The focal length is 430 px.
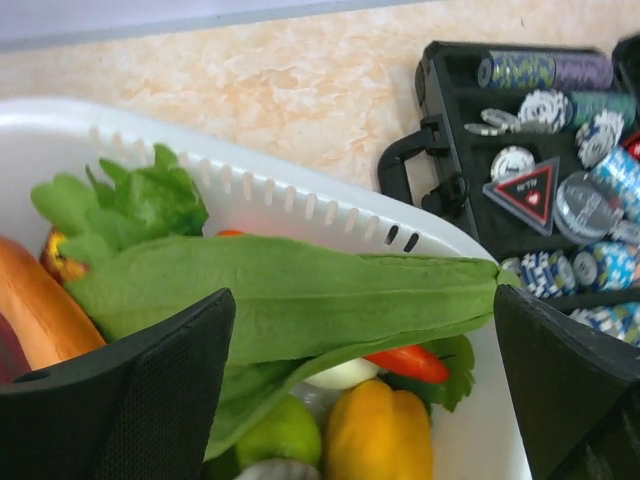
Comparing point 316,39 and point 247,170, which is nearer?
point 247,170

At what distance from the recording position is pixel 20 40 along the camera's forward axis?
0.438m

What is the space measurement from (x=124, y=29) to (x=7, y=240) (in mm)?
289

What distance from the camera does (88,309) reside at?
0.235 metres

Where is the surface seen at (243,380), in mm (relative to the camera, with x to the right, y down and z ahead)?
(-36, 68, 214)

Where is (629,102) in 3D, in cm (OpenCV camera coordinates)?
(29.8, -13.3, 38.3)

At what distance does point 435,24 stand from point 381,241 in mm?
378

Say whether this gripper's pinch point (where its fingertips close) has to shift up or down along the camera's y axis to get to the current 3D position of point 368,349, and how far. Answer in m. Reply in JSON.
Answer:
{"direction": "down", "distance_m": 0.033}

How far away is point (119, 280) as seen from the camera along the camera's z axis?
233 mm

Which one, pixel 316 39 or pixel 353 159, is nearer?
pixel 353 159

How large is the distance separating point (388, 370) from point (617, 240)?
0.730 ft

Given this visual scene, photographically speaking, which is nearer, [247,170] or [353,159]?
[247,170]

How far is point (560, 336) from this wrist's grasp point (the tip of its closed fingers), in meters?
0.067

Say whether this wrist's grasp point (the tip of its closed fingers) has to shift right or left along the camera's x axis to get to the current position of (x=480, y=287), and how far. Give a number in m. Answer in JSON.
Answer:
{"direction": "right", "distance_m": 0.057}

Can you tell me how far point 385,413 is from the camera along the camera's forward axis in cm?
27.3

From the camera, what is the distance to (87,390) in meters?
0.074

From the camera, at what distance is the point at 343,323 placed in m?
0.201

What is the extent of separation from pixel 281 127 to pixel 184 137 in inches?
7.79

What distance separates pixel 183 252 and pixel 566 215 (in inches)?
11.77

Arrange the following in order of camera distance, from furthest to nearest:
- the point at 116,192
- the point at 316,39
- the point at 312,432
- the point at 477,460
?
1. the point at 316,39
2. the point at 312,432
3. the point at 116,192
4. the point at 477,460

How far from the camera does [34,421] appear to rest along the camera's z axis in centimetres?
6.3

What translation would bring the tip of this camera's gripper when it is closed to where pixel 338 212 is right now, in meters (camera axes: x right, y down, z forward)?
(-0.006, -0.034, 0.086)

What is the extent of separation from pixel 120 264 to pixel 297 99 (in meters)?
0.265

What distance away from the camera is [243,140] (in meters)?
0.414

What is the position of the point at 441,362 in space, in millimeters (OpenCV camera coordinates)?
(80, 80, 275)

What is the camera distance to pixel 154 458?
0.095 m

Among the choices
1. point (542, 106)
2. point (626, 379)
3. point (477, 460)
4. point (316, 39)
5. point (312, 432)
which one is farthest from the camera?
point (316, 39)
